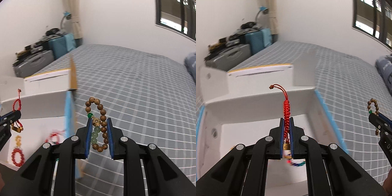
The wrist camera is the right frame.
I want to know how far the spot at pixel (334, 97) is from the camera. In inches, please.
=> roughly 17.0 in
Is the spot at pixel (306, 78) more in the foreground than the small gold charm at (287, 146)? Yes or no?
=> no
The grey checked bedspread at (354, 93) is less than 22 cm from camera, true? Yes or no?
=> no
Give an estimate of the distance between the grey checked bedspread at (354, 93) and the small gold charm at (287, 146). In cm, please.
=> roughly 55.0 cm
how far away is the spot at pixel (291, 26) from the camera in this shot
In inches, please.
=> roughly 37.3 in
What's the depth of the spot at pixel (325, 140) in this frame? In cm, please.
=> roughly 21.5 cm
